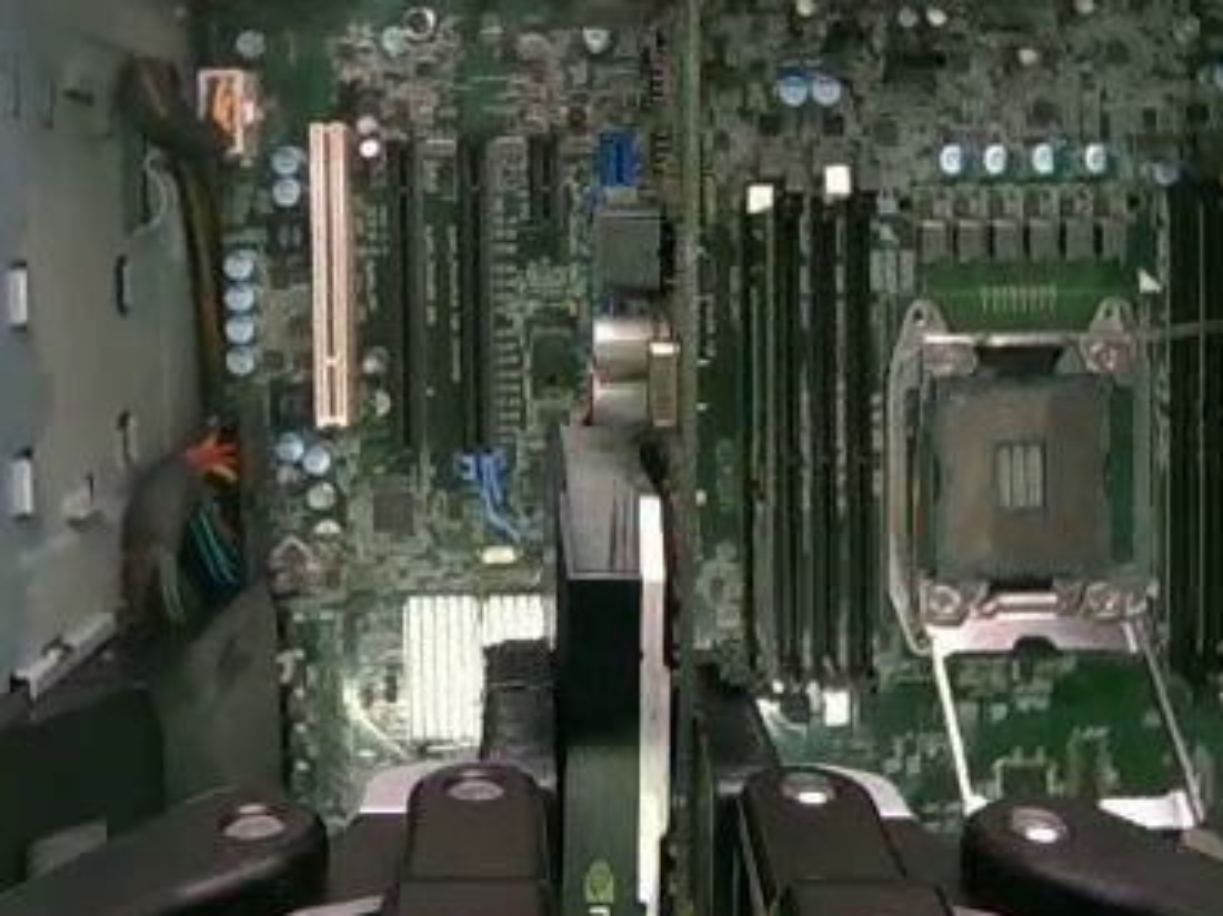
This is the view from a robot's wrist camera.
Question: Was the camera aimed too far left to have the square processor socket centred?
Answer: Yes.

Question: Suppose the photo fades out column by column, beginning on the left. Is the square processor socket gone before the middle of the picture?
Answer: No.

